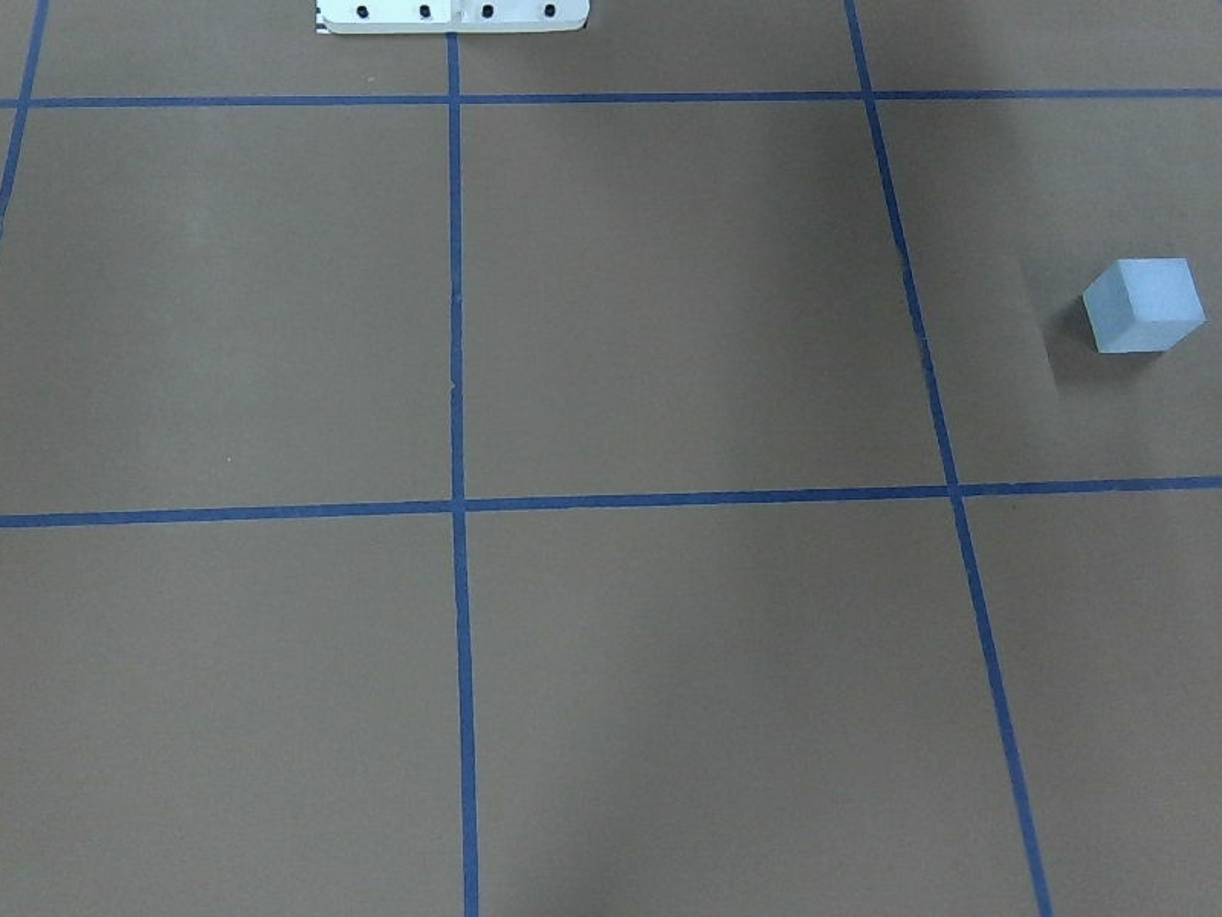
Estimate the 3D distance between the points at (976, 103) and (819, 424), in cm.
38.8
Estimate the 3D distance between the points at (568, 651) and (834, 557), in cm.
22.4
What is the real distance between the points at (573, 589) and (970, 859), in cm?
33.3
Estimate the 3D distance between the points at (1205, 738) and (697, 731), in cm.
38.0
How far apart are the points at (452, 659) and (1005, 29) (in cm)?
82.5
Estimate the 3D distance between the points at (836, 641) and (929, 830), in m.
0.142
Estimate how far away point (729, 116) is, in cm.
100.6
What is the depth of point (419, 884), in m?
0.721
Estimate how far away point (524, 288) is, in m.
0.915
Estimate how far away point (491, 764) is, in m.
0.753
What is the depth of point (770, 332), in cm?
91.2
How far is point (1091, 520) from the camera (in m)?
0.851
